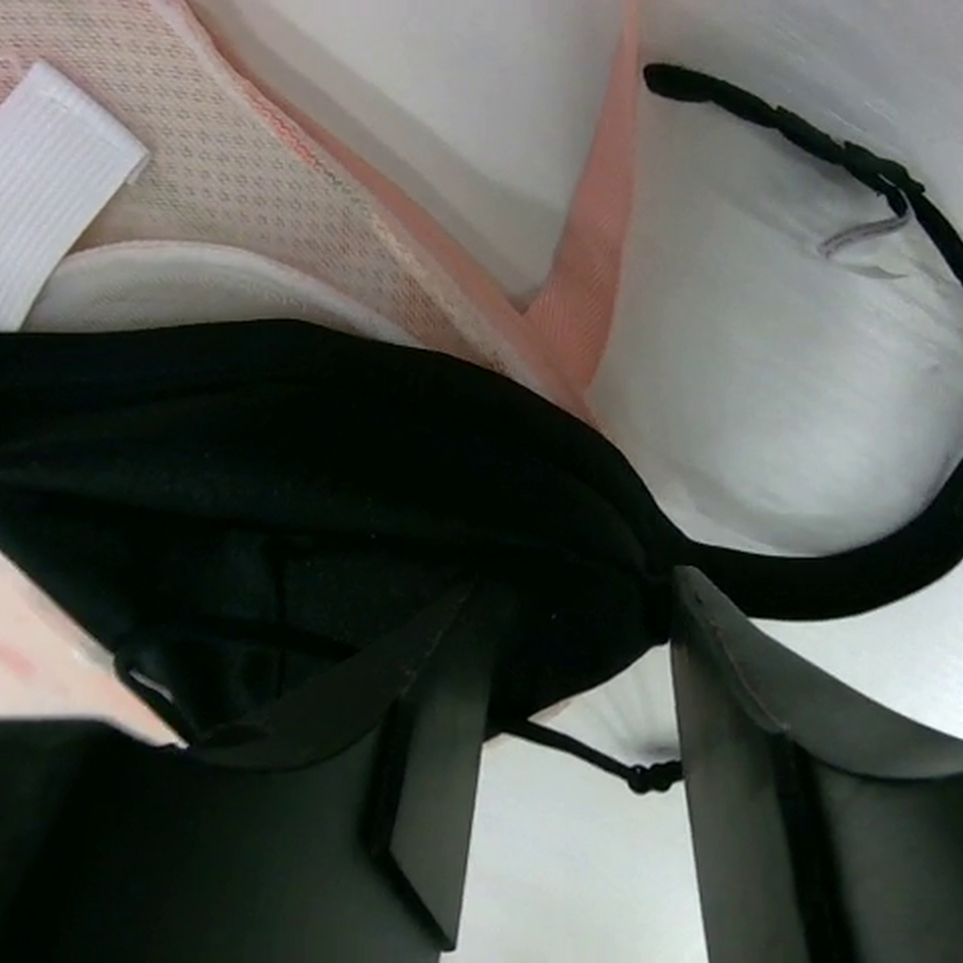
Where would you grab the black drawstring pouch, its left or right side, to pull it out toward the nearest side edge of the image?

left

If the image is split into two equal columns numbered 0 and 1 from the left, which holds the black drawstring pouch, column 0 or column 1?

column 0

